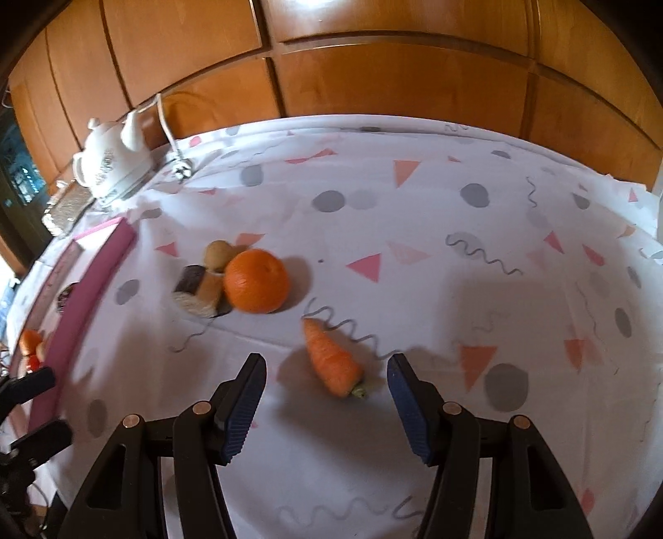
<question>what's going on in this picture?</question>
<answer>a robot's gripper is held over a table with a patterned white cloth, with some produce in front of it and a white kettle near the back.</answer>
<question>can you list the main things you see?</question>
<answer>carrot, orange fruit, small tan round thing, white kettle, pink-edged tray, black grippers</answer>
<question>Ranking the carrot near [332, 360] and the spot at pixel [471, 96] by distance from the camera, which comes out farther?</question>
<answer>The spot at pixel [471, 96] lies farther out.</answer>
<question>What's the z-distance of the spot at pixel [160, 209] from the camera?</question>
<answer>It's about 9.9 inches away.</answer>
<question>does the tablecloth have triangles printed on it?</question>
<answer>yes, there are pink and reddish triangles on it.</answer>
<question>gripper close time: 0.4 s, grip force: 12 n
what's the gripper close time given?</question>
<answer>0.4 s</answer>
